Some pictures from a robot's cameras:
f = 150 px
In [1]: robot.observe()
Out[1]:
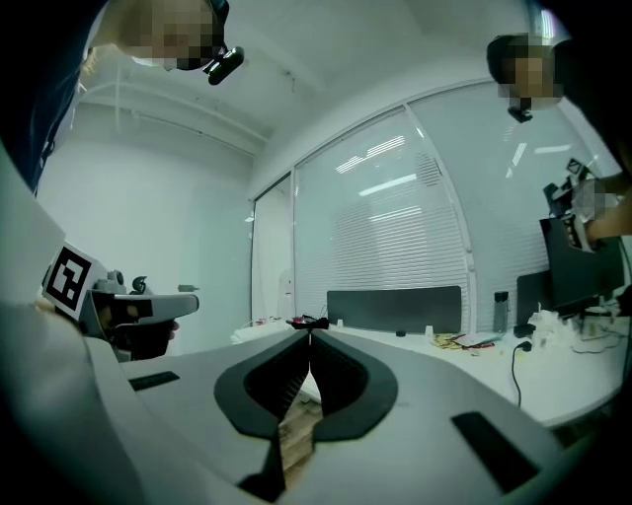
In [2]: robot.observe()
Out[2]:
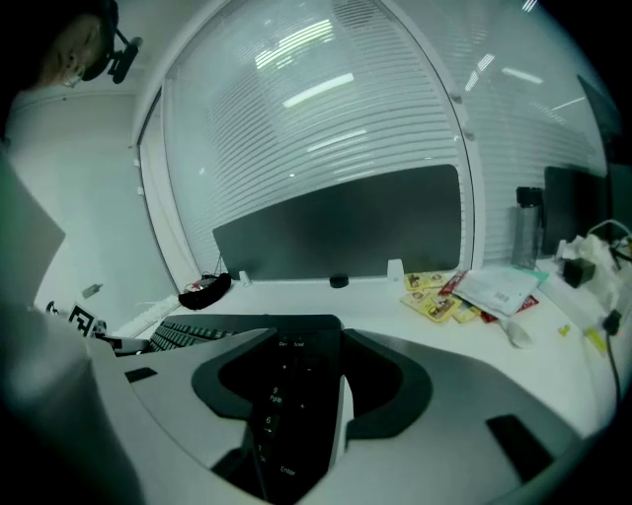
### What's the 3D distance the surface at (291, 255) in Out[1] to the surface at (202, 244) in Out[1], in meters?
Approximately 1.12 metres

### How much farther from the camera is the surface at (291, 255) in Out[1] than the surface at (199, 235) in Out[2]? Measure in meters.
0.69 metres

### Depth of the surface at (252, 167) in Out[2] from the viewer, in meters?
Approximately 0.42 metres

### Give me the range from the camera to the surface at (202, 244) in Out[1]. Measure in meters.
Approximately 1.52 metres

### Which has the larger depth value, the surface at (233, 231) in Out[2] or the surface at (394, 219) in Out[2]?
The surface at (233, 231) in Out[2]

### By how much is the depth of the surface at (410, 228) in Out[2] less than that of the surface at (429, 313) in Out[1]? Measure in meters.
0.31 metres

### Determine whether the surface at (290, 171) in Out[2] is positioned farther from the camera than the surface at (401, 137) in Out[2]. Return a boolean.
True

